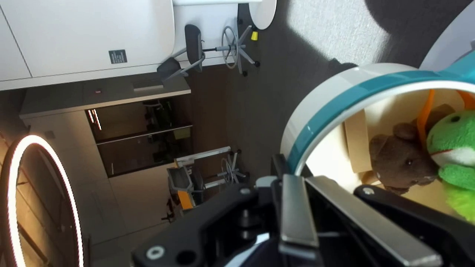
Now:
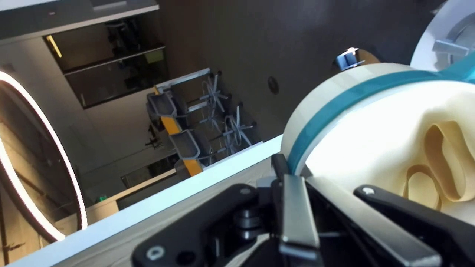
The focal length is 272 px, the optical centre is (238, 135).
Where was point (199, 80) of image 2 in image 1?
[218, 157]
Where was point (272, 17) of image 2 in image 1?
[290, 100]
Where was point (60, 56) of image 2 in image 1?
[100, 128]
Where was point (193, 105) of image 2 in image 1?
[211, 182]
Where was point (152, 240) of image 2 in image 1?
on the gripper
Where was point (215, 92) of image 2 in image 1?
[233, 170]
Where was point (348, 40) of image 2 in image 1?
hidden
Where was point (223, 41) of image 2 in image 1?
[244, 121]
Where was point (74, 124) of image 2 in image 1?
[95, 192]
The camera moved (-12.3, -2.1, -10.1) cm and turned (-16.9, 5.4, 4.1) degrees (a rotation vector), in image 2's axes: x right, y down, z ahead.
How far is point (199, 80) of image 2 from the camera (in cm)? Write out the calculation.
Match in image 1: (218, 157)
Lens distortion: small
Without the rotation = (218, 157) rotated by (16.9, -5.4, -4.1) degrees = (190, 78)
Shift in x = 190 - 199 = -9 px, too small to triangulate
Estimated depth ≈ 534.6 cm
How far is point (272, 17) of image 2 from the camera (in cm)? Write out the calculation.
Match in image 1: (290, 100)
Lens distortion: small
Without the rotation = (290, 100) rotated by (16.9, -5.4, -4.1) degrees = (261, 11)
Shift in x = 261 - 272 = -11 px
Pixels from centre = 261 - 238 = 23 px
Depth = (focal length × move right - pixels from centre × move ahead) / shift = (272 × (-12.3) - 23 × (-10.1)) / (-11) = (-3345.6 - (-232.3)) / (-11) = -3113.3 / (-11) = 283.0 cm
